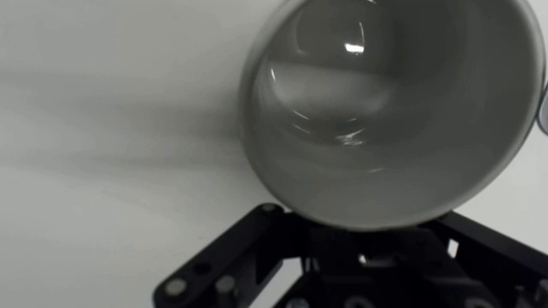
1. Which is the more faraway one, the spot at pixel (487, 116) or the spot at pixel (214, 226)?
(A) the spot at pixel (487, 116)
(B) the spot at pixel (214, 226)
B
2. Camera distance of the spot at pixel (493, 101)?
(A) 0.11 metres
(B) 0.20 metres
A
3. Give the 3D distance separating the spot at pixel (487, 116) and the spot at pixel (155, 249).
(A) 0.22 metres
(B) 2.37 metres
(C) 0.49 metres
(D) 1.08 metres
A
4. How far is the spot at pixel (377, 211) located from the spot at pixel (150, 248)?
(A) 0.27 metres
(B) 0.18 metres
B
5. Distance from the spot at pixel (465, 189) to the spot at pixel (493, 101)?
(A) 0.03 metres
(B) 0.05 metres
(C) 0.02 metres
A
6. which of the spot at pixel (465, 189) and the spot at pixel (150, 248) does the camera see from farther away
(A) the spot at pixel (465, 189)
(B) the spot at pixel (150, 248)
B
7. Depth to the spot at pixel (155, 249), please.
(A) 0.35 metres
(B) 0.53 metres
(C) 0.24 metres
(D) 0.79 metres
C
